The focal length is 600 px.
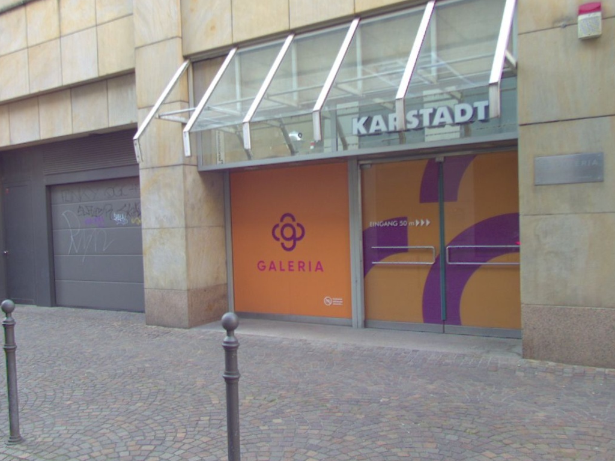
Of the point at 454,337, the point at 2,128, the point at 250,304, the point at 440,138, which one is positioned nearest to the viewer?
the point at 440,138

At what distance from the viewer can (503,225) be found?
7.66 m

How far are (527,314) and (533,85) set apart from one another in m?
2.67

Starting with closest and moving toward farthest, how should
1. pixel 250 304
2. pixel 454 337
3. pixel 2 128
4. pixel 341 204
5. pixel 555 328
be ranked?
pixel 555 328 → pixel 454 337 → pixel 341 204 → pixel 250 304 → pixel 2 128

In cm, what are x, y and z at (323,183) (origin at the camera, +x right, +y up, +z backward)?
(20, 64, -865)

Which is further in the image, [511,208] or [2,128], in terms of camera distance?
[2,128]

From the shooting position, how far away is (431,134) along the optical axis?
728 centimetres

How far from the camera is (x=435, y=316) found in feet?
26.3

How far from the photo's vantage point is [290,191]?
889cm

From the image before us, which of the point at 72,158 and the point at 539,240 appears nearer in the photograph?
the point at 539,240

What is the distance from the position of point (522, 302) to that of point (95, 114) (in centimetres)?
691

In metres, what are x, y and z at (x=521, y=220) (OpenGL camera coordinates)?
(2.47, 0.11, -7.57)

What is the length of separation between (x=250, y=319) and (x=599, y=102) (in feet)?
17.5

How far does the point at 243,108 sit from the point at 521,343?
4503 mm

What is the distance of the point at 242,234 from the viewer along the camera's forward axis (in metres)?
9.27

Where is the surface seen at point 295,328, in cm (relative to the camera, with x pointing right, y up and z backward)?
(-19, -138, -877)

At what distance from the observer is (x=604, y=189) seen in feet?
20.4

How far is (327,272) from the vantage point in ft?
28.5

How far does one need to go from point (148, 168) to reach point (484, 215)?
4.67 m

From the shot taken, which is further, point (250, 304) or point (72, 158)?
point (72, 158)

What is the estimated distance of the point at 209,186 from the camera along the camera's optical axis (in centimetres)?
900

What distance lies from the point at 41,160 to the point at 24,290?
8.42ft

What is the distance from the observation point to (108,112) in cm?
943
